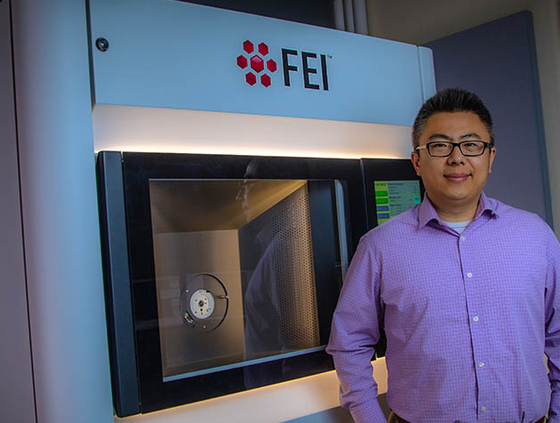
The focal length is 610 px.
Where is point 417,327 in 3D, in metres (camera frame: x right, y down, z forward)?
(0.32, 0.27, 1.41)

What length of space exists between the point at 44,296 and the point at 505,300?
1009 mm

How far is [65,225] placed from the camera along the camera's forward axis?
1.28m

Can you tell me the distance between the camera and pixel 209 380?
1.44 meters

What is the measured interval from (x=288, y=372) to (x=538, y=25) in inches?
76.3

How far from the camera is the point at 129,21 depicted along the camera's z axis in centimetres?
140

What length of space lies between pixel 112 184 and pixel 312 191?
570 millimetres

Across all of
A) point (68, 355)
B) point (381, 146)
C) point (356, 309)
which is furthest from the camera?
point (381, 146)

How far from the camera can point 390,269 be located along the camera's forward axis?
1.46 m

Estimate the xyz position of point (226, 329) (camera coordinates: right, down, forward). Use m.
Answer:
(-0.14, 0.30, 1.55)

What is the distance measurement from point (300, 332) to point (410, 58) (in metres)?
0.94

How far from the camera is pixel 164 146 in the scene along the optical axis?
4.90 feet

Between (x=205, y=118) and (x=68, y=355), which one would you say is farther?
(x=205, y=118)

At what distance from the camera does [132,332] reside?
134cm

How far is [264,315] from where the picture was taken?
1603 mm

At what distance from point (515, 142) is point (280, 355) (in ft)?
5.26

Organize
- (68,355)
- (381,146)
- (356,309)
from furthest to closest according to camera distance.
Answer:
(381,146), (356,309), (68,355)

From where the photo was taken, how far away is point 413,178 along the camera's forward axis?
6.26 feet

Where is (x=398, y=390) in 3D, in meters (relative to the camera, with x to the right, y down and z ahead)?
(0.29, 0.43, 1.45)

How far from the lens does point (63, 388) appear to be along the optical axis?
1259mm

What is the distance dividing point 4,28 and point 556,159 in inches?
83.9

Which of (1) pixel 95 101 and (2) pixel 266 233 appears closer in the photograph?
(1) pixel 95 101

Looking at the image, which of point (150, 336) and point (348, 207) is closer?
point (150, 336)
